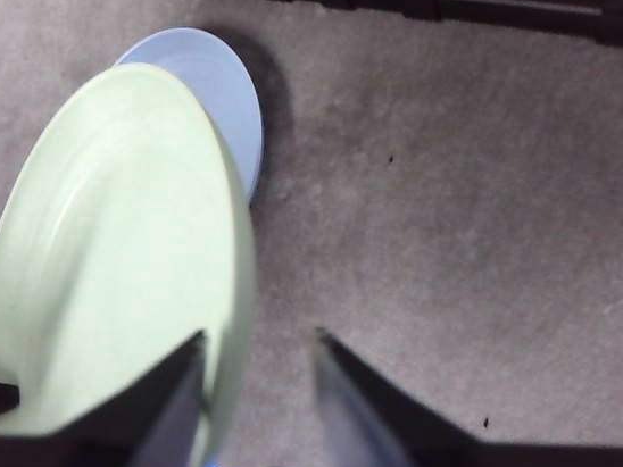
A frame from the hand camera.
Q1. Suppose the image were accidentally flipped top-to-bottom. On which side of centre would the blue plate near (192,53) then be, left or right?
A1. left

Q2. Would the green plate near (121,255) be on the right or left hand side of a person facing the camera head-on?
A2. right

